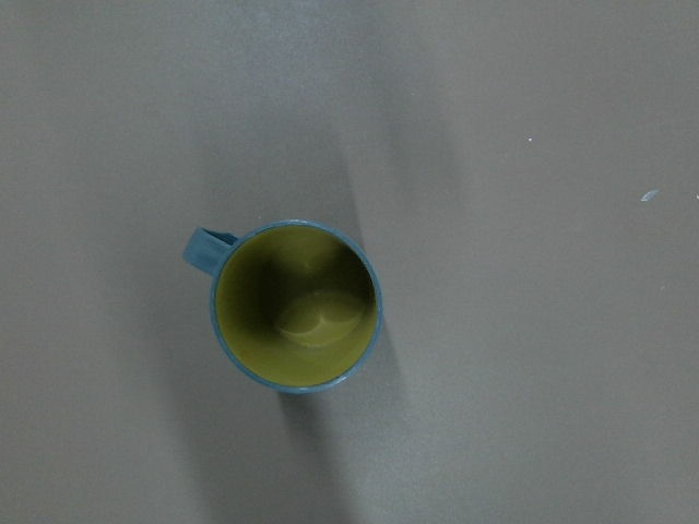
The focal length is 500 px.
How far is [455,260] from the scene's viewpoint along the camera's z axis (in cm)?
33.6

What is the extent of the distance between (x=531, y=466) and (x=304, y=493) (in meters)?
0.153

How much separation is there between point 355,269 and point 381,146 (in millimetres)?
83

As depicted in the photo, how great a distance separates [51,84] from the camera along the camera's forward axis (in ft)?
1.109

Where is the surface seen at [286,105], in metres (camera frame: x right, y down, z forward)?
(-0.043, -0.103, 0.335)

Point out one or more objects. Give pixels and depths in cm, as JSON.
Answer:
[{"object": "dark blue-grey handled mug", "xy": [295, 305], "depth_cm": 33.7}]

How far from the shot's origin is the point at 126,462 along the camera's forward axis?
34.2 cm

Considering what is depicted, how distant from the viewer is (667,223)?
0.332m

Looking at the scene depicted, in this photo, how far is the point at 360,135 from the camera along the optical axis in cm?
33.5

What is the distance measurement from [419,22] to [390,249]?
0.495 ft

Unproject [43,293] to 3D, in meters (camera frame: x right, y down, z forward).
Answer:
(-0.208, 0.022, 0.341)

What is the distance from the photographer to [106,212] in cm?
33.9

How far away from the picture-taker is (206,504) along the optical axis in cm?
34.1

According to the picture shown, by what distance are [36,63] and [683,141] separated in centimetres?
43.3

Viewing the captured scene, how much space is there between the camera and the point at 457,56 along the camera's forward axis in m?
0.333
